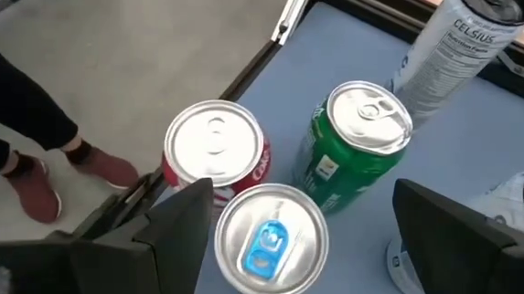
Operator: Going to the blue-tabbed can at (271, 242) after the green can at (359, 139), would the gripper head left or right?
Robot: left
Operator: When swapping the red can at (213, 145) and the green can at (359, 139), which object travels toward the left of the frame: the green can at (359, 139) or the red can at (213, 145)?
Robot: the green can
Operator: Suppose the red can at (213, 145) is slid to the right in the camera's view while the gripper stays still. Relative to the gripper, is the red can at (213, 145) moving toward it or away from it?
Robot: toward it
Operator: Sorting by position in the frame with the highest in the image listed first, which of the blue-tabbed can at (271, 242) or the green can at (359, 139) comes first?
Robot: the green can
